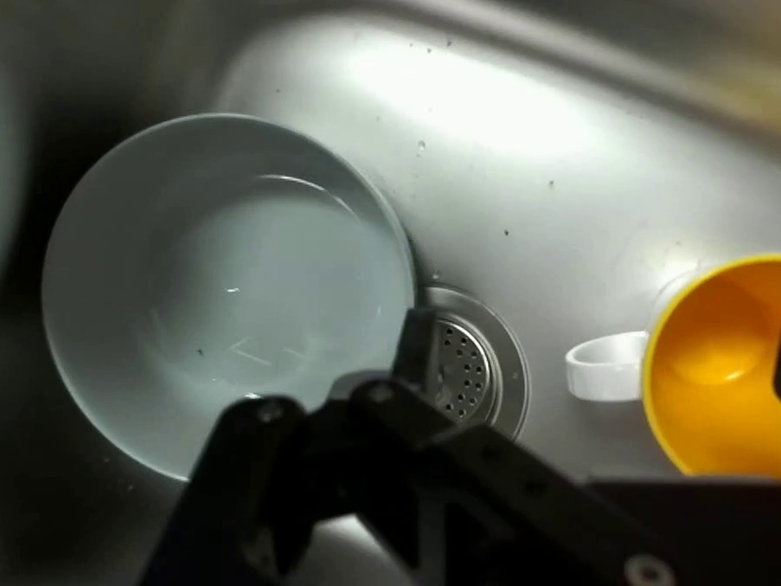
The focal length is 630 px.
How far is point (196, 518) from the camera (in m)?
0.09
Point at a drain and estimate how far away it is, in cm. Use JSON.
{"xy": [466, 370], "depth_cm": 36.1}
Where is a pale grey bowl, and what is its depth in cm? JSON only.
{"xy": [229, 299], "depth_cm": 36.7}
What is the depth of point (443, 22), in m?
0.34
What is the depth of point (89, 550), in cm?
32.5
